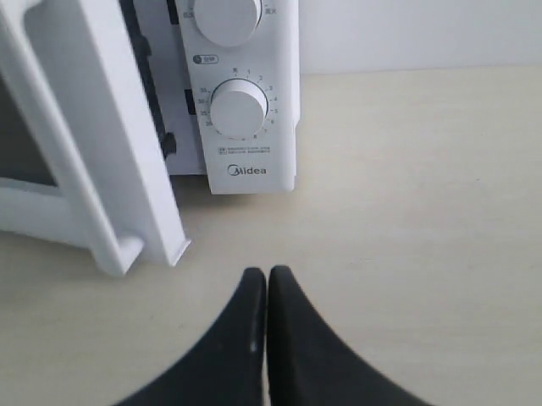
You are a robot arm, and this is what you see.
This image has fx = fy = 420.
Looking through the camera, the dial panel at (245, 169) is about 37.9 cm away.
Checking the surface at (495, 172) against the surface at (80, 277), the farther from the camera turns out to be the surface at (495, 172).
The range offset of the surface at (168, 306) beyond the surface at (215, 338) is 24.3 cm.
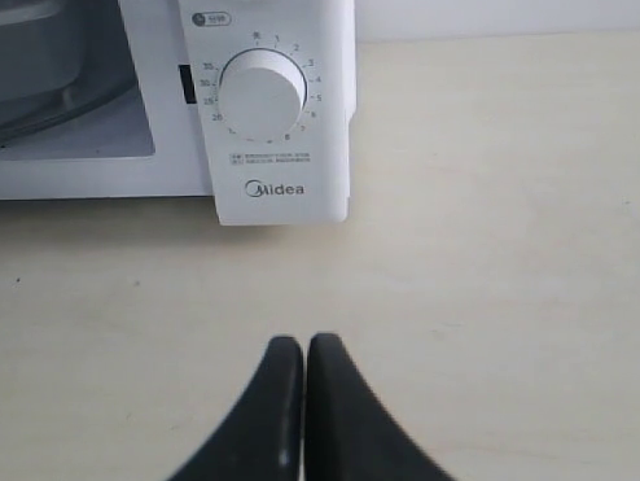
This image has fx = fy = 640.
Looking through the camera, the surface at (328, 389) is about 9.5 cm away.
Checking the surface at (271, 469) against the table at (520, 252), the farther from the camera turns out to be the table at (520, 252).
The range offset of the surface at (530, 64) beyond the surface at (150, 423) is 28.5 cm.
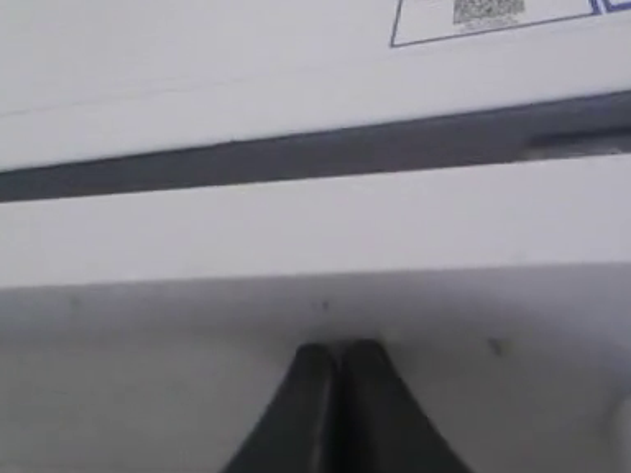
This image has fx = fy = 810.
Looking through the camera, the surface at (403, 424) is about 9.2 cm away.
Checking the surface at (217, 401) against the surface at (357, 422), the farther from the camera turns out to be the surface at (217, 401).
The range offset of the surface at (357, 105) beyond the surface at (490, 339) is 4.9 cm.
